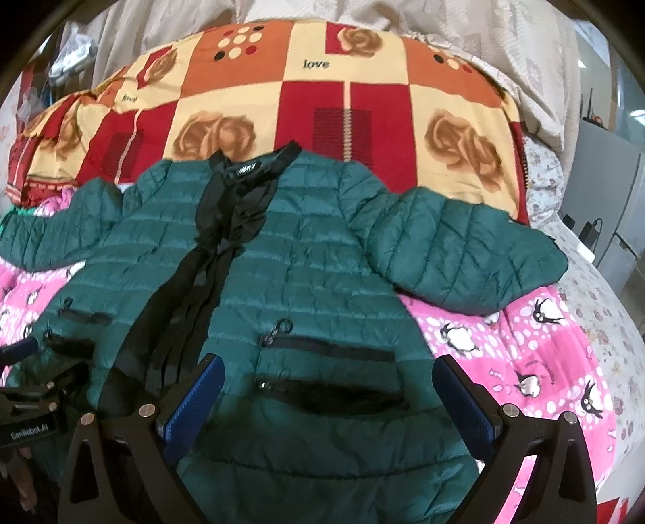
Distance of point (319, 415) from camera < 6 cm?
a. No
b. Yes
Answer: a
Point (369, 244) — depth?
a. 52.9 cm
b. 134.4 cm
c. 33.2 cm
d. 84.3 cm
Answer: c
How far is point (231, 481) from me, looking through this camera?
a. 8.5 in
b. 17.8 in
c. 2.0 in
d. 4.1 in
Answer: d
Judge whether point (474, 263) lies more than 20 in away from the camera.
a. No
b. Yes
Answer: a
